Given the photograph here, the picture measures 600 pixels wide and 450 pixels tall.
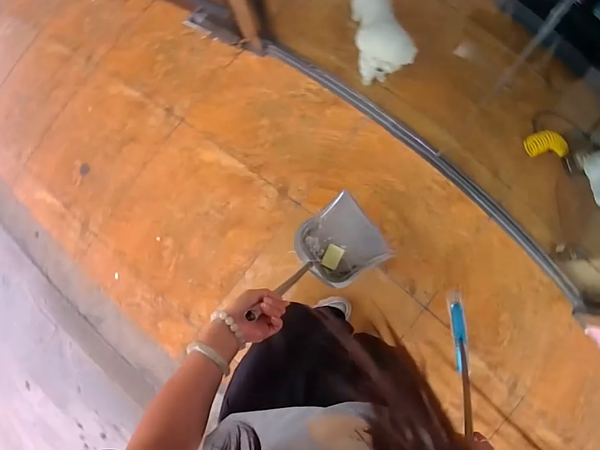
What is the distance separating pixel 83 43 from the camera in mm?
1628

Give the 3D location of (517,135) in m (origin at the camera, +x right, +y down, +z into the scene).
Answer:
(0.909, -0.395, 1.433)

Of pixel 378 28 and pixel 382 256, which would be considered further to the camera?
pixel 382 256

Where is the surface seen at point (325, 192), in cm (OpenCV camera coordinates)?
(9.6, -12.1, 144.3)

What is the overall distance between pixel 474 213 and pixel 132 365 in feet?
4.984

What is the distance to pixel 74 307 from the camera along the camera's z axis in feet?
4.978

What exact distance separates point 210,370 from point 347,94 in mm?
1293

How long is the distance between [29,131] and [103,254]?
0.817 m

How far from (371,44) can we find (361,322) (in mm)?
941

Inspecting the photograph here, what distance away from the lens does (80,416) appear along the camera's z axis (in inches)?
65.73

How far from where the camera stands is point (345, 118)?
147.8cm

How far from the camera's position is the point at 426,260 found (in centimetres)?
139.6

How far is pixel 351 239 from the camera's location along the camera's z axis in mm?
1308

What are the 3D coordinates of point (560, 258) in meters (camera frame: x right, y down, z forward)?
(1.040, 0.091, 1.305)

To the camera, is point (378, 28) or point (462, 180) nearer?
point (378, 28)

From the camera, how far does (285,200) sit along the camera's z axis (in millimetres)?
1458

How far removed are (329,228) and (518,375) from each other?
0.996 m

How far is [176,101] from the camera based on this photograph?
1522mm

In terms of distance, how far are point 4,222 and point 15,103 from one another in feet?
2.174

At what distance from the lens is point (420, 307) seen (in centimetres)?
139.4
